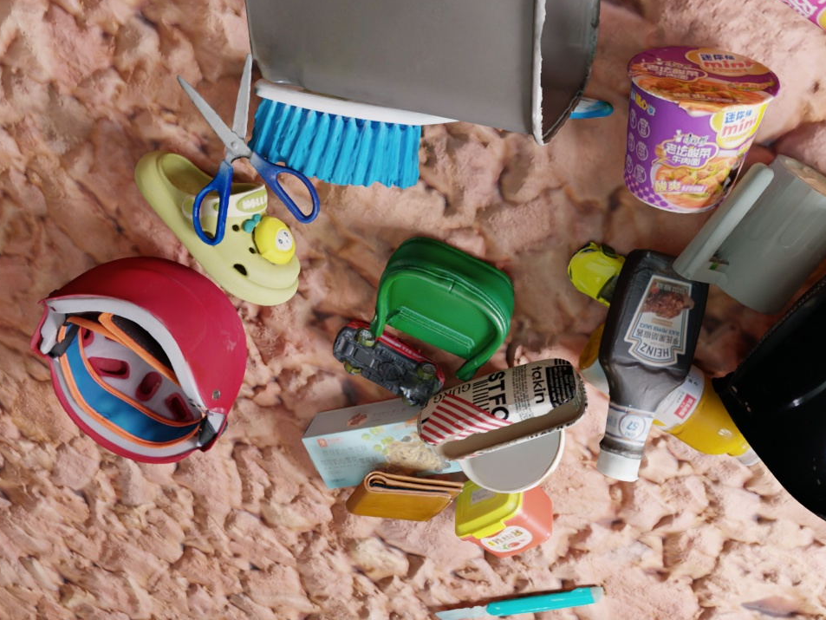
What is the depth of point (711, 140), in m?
0.56
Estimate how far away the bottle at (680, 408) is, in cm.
74.6
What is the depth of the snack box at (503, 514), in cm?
86.4
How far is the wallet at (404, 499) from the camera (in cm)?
86.5
